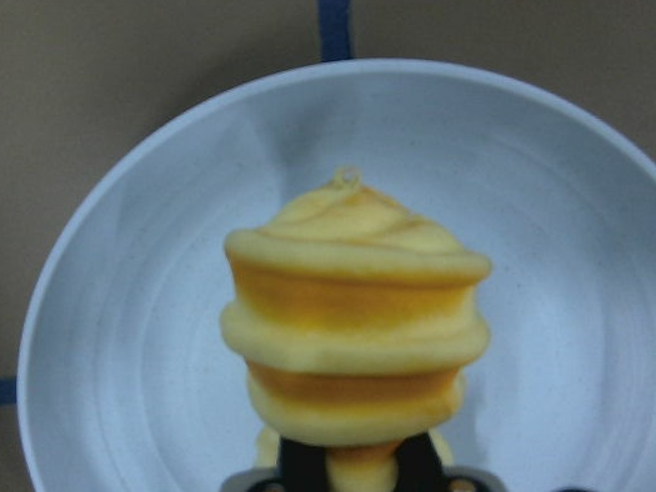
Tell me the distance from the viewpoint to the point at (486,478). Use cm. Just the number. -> 12.2
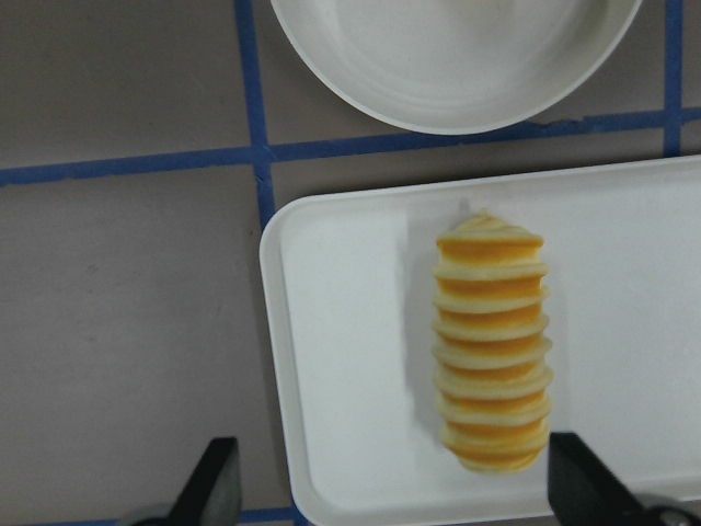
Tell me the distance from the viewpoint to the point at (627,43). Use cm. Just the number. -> 28.3
